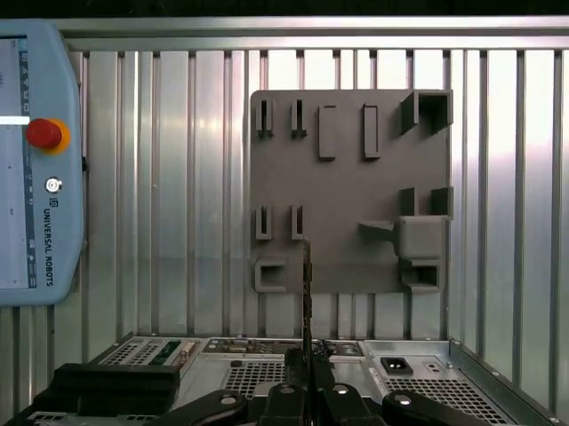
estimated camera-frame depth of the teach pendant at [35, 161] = 35.3 cm
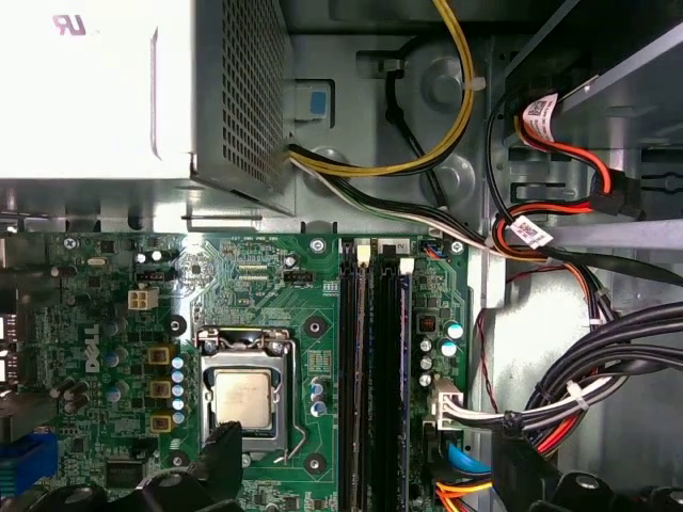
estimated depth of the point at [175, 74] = 8.0 cm
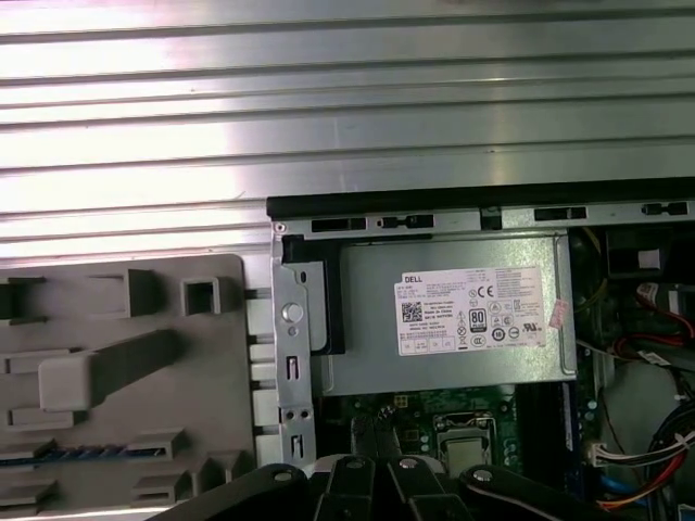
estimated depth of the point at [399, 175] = 38.3 cm
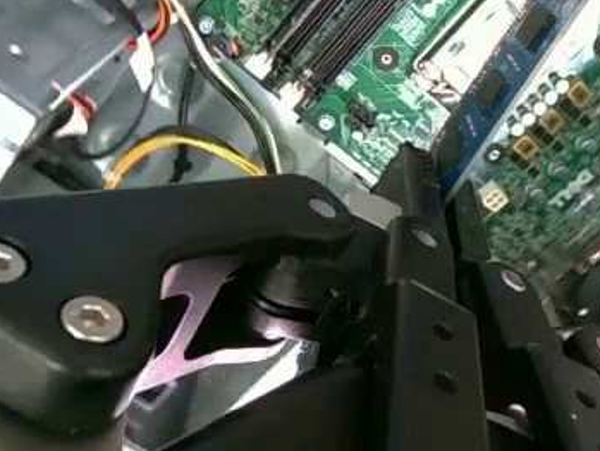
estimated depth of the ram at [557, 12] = 14.4 cm
